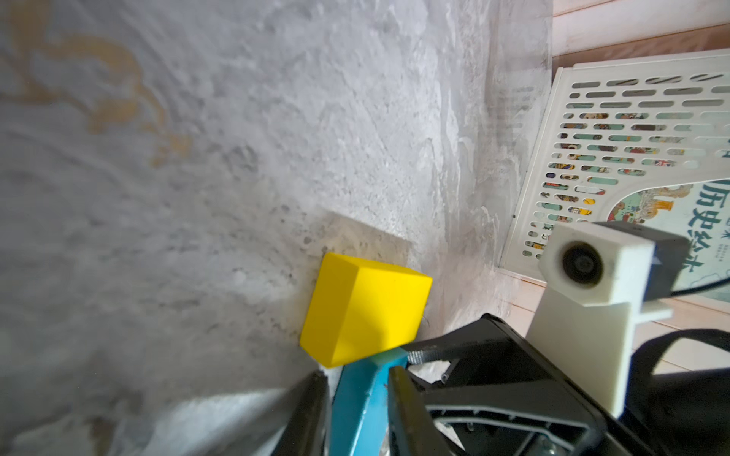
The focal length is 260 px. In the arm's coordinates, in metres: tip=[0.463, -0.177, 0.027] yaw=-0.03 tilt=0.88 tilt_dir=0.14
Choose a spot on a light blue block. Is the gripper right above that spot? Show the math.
Light blue block: at (361, 396)
Where the gripper would land: (355, 375)
Offset right in the picture: about -0.001 m
Offset up in the picture: about -0.007 m
Picture right, in the arm's axes = (cos(yaw), sin(yaw)) = (cos(-0.03), sin(-0.03)) = (1.000, -0.030)
Picture up, in the arm's axes = (-sin(yaw), cos(yaw)) = (0.030, 1.000)
Move = offset right * picture right + offset up * picture up = -0.001 * (1.000, -0.030) + (-0.007) * (0.030, 1.000) = (-0.001, -0.007) m
Target = tip + move = (0.463, -0.177) + (-0.001, -0.007) = (0.462, -0.184) m
Distance to move = sqrt((-0.001)^2 + (-0.007)^2) = 0.007 m
Lined up (within 0.02 m)? 0.007 < 0.02, so yes
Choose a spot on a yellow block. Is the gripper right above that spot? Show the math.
Yellow block: at (368, 298)
Where the gripper would land: (355, 375)
Offset right in the picture: about -0.001 m
Offset up in the picture: about 0.034 m
Picture right, in the arm's axes = (cos(yaw), sin(yaw)) = (cos(-0.03), sin(-0.03)) = (1.000, -0.030)
Picture up, in the arm's axes = (-sin(yaw), cos(yaw)) = (0.030, 1.000)
Move = offset right * picture right + offset up * picture up = -0.001 * (1.000, -0.030) + 0.034 * (0.030, 1.000) = (0.000, 0.034) m
Target = tip + move = (0.463, -0.177) + (0.000, 0.034) = (0.463, -0.143) m
Distance to move = sqrt(0.000^2 + 0.034^2) = 0.034 m
Lined up (within 0.02 m)? 0.034 >= 0.02, so no
